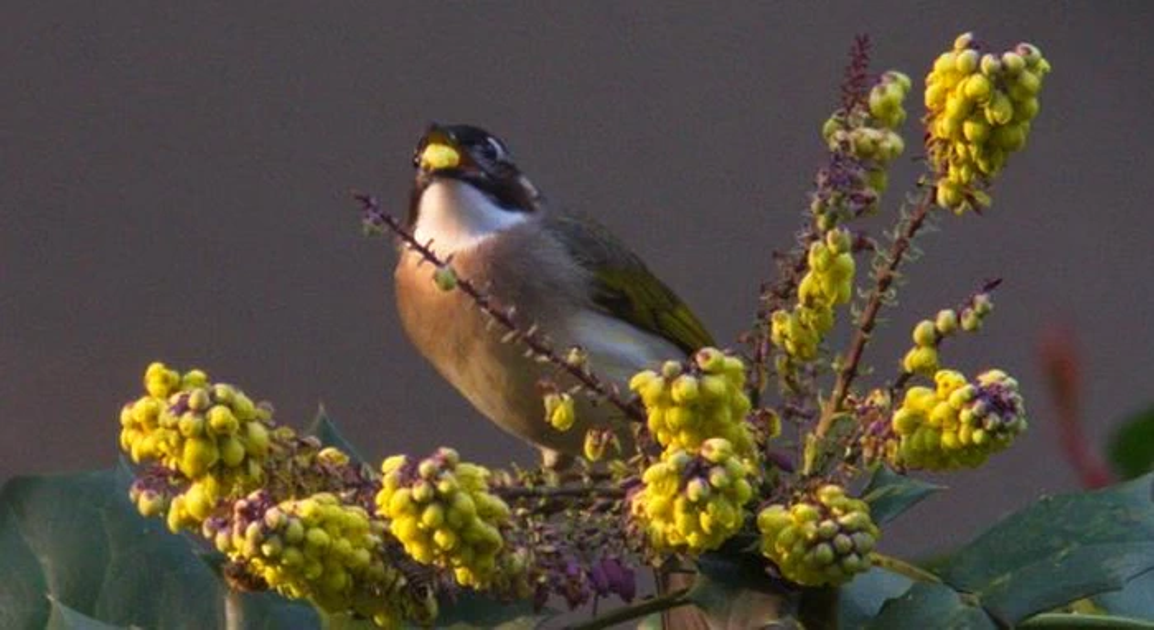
Measured end to end, the yellow flower cluster located at <978, 116> is approximately 4.7 centimetres.
The width of the yellow flower cluster located at <978, 116> is 2.9 centimetres.
